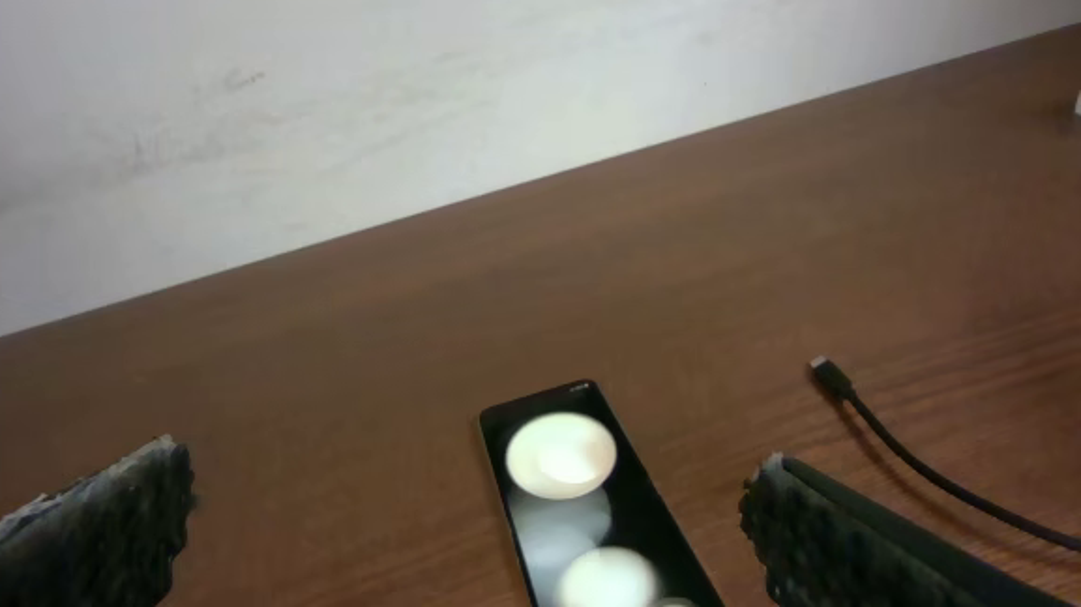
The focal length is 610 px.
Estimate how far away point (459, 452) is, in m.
0.34
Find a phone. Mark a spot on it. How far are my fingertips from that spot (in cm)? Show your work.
Where the fingertips would meet: pixel (476, 486), depth ~ 9.5 cm
Phone: pixel (576, 532), depth ~ 27.8 cm
Ahead = object depth - fingertip depth = 27.8 - 9.5 = 18.3 cm
Right of the fingertips ~ 4.4 cm
Down from the fingertips ~ 8.6 cm
Straight-line distance = sqrt(ahead**2 + right**2 + down**2) = sqrt(18.3**2 + 4.4**2 + 8.6**2) = 20.7 cm
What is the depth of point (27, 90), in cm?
51.2
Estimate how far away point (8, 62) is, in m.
0.50
